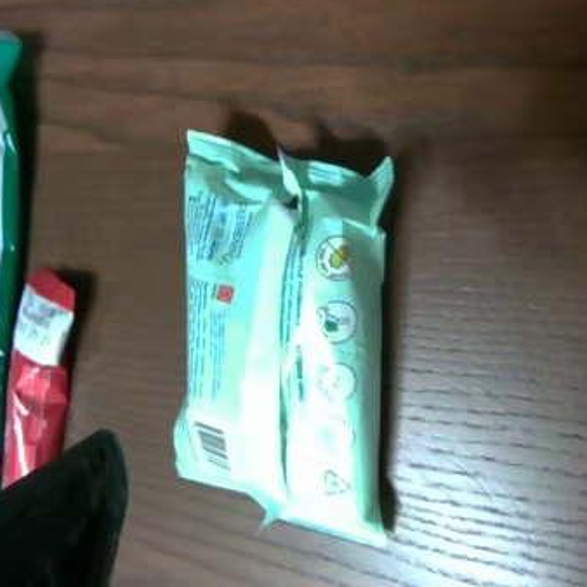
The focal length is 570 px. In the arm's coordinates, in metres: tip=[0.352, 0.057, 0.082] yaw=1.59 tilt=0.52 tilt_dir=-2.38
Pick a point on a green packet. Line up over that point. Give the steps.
Green packet: pixel (277, 428)
Going straight down, the gripper lands at: (456, 364)
Offset right in the picture ~ -0.053 m
Offset up in the picture ~ -0.021 m
Picture right, in the arm's axes = (cos(yaw), sin(yaw)) = (cos(1.59), sin(1.59)) = (-0.019, 1.000)
Picture up, in the arm's axes = (-sin(yaw), cos(yaw)) = (-1.000, -0.019)
Move = offset right * picture right + offset up * picture up = -0.053 * (-0.019, 1.000) + (-0.021) * (-1.000, -0.019) = (0.022, -0.053) m
New position = tip + move = (0.352, 0.057) + (0.022, -0.053) = (0.374, 0.004) m
Length of the move = sqrt(0.022**2 + (-0.053)**2) = 0.057 m
Lined up already (within 0.02 m)? 0.057 >= 0.02, so no
